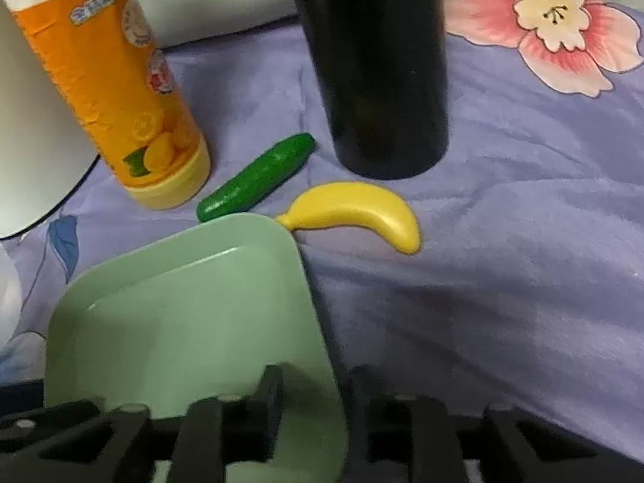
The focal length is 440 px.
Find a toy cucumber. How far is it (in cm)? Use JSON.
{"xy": [284, 159], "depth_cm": 22.8}
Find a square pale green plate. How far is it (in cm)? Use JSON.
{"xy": [182, 320], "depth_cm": 20.1}
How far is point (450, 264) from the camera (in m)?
0.185
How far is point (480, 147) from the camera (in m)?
0.220
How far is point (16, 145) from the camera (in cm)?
23.2
